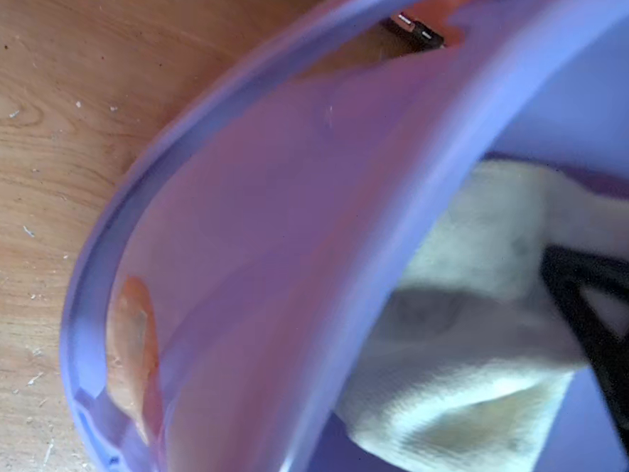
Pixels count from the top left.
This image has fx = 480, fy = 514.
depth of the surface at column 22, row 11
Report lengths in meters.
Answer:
Depth: 0.23 m.
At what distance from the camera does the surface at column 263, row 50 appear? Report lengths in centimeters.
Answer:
Depth: 11 cm.
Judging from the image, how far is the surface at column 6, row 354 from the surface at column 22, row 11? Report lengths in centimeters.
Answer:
approx 17 cm
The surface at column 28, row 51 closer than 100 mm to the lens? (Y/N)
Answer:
N
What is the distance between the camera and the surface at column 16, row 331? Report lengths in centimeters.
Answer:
Depth: 23 cm.
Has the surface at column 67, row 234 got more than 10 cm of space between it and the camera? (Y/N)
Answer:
Y
